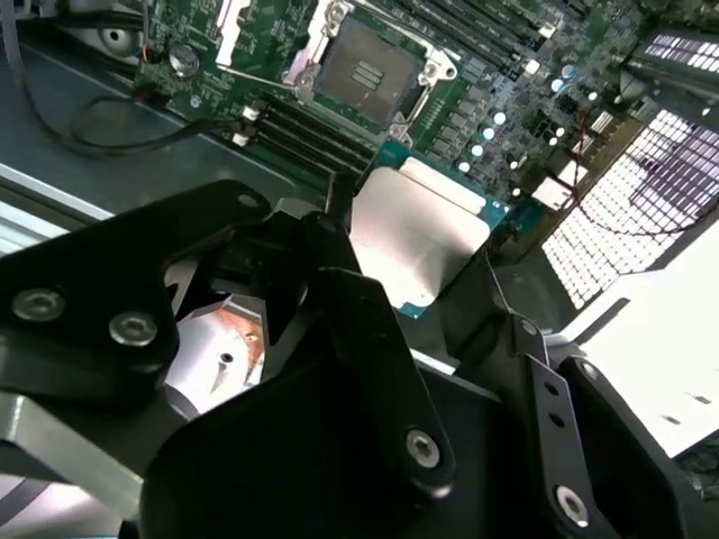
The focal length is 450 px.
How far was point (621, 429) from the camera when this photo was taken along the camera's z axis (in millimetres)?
97

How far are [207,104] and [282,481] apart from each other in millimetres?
305

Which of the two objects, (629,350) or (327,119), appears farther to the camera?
(629,350)

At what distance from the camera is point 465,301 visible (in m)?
0.143

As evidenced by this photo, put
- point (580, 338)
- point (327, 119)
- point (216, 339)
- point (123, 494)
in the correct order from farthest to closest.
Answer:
point (216, 339)
point (327, 119)
point (580, 338)
point (123, 494)

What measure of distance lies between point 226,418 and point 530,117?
306 mm

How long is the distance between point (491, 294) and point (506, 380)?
3.7cm

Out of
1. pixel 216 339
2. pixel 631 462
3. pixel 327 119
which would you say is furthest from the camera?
pixel 216 339

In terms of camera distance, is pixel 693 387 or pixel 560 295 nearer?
pixel 560 295

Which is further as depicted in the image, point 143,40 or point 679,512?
point 143,40

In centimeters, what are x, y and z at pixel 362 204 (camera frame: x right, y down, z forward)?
(0.1, -2.0, 14.9)

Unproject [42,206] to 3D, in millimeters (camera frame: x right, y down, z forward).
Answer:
(-134, -26, 187)

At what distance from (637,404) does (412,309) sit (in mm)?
506

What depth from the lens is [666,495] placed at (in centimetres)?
8.3

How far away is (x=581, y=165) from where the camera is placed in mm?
303

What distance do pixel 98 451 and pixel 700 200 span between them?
25.9 centimetres

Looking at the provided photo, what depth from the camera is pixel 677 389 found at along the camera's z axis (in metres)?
0.499

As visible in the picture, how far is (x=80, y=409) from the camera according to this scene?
0.206ft

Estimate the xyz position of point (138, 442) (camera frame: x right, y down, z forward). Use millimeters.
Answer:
(-31, 25, 62)

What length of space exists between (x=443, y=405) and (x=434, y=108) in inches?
10.31

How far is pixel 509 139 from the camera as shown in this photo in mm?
316

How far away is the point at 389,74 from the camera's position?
29.5cm

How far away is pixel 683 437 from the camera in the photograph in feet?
1.725
